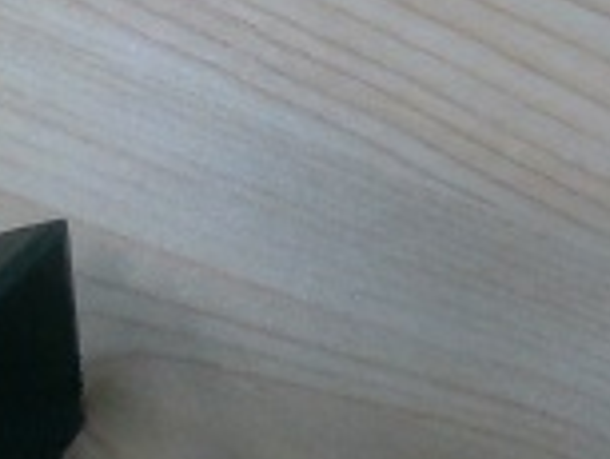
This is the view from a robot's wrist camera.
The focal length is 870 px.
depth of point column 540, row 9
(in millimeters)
129

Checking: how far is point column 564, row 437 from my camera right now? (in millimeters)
99

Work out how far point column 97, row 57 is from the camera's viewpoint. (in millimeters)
127

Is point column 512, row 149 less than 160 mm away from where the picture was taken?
Yes.

